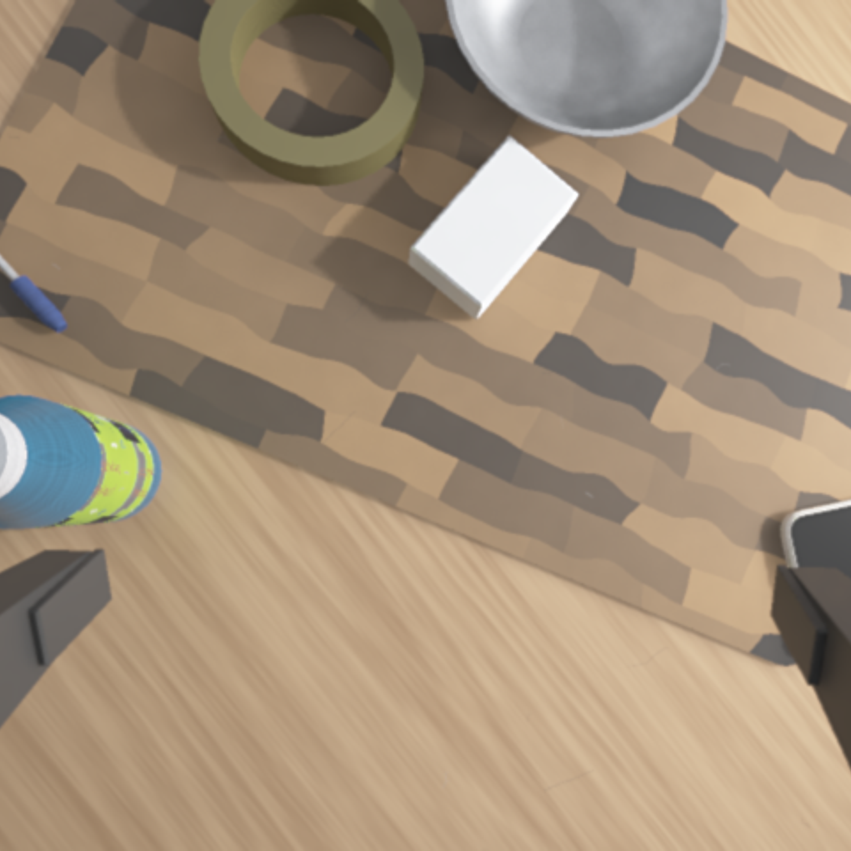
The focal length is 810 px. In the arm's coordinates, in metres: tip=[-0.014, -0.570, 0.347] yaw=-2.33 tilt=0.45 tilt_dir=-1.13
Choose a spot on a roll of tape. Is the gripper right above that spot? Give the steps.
Roll of tape: at (298, 153)
Spot straight below the gripper: (394, 523)
Error right in the picture ~ -0.050 m
Error up in the picture ~ 0.172 m
Picture right, in the arm's axes = (cos(yaw), sin(yaw)) = (cos(-2.33), sin(-2.33)) = (-0.688, -0.725)
Picture up, in the arm's axes = (-sin(yaw), cos(yaw)) = (0.725, -0.688)
Move = error right * picture right + error up * picture up = -0.050 * (-0.688, -0.725) + 0.172 * (0.725, -0.688) = (0.159, -0.082) m
Target = tip + move = (-0.014, -0.570) + (0.159, -0.082) = (0.145, -0.652) m
Length of the move = sqrt(0.159**2 + (-0.082)**2) = 0.179 m
Lined up (within 0.02 m)? 0.179 >= 0.02, so no
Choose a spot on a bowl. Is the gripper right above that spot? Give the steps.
Bowl: at (593, 59)
Spot straight below the gripper: (394, 523)
Error right in the picture ~ 0.096 m
Error up in the picture ~ 0.246 m
Picture right, in the arm's axes = (cos(yaw), sin(yaw)) = (cos(-2.33), sin(-2.33)) = (-0.688, -0.725)
Picture up, in the arm's axes = (-sin(yaw), cos(yaw)) = (0.725, -0.688)
Move = error right * picture right + error up * picture up = 0.096 * (-0.688, -0.725) + 0.246 * (0.725, -0.688) = (0.112, -0.239) m
Target = tip + move = (-0.014, -0.570) + (0.112, -0.239) = (0.098, -0.809) m
Length of the move = sqrt(0.112**2 + (-0.239)**2) = 0.264 m
Lined up (within 0.02 m)? 0.264 >= 0.02, so no
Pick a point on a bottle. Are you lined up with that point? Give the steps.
Bottle: at (41, 465)
Spot straight below the gripper: (394, 523)
Error right in the picture ~ -0.117 m
Error up in the picture ~ 0.020 m
Picture right, in the arm's axes = (cos(yaw), sin(yaw)) = (cos(-2.33), sin(-2.33)) = (-0.688, -0.725)
Picture up, in the arm's axes = (-sin(yaw), cos(yaw)) = (0.725, -0.688)
Move = error right * picture right + error up * picture up = -0.117 * (-0.688, -0.725) + 0.020 * (0.725, -0.688) = (0.095, 0.071) m
Target = tip + move = (-0.014, -0.570) + (0.095, 0.071) = (0.081, -0.499) m
Length of the move = sqrt(0.095**2 + 0.071**2) = 0.119 m
Lined up (within 0.02 m)? 0.119 >= 0.02, so no
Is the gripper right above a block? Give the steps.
Block: at (491, 227)
Spot straight below the gripper: (394, 523)
Error right in the picture ~ 0.041 m
Error up in the picture ~ 0.141 m
Picture right, in the arm's axes = (cos(yaw), sin(yaw)) = (cos(-2.33), sin(-2.33)) = (-0.688, -0.725)
Picture up, in the arm's axes = (-sin(yaw), cos(yaw)) = (0.725, -0.688)
Move = error right * picture right + error up * picture up = 0.041 * (-0.688, -0.725) + 0.141 * (0.725, -0.688) = (0.074, -0.127) m
Target = tip + move = (-0.014, -0.570) + (0.074, -0.127) = (0.060, -0.697) m
Length of the move = sqrt(0.074**2 + (-0.127)**2) = 0.147 m
Lined up (within 0.02 m)? 0.147 >= 0.02, so no
